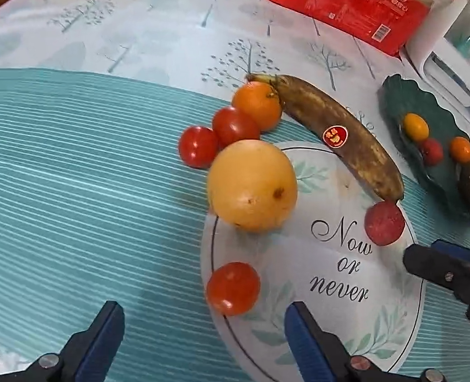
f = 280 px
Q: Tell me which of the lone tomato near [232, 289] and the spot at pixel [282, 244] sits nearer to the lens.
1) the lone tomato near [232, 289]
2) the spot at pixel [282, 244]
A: 1)
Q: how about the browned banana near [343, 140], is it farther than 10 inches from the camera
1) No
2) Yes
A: 1)
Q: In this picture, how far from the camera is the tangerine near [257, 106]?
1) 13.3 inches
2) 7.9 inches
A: 2)
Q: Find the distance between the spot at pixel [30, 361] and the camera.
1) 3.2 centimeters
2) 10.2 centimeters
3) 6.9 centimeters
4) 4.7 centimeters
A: 2)
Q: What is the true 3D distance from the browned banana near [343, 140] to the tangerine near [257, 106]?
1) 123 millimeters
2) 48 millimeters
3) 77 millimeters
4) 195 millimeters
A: 3)
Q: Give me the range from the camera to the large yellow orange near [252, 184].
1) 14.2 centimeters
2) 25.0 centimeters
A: 1)
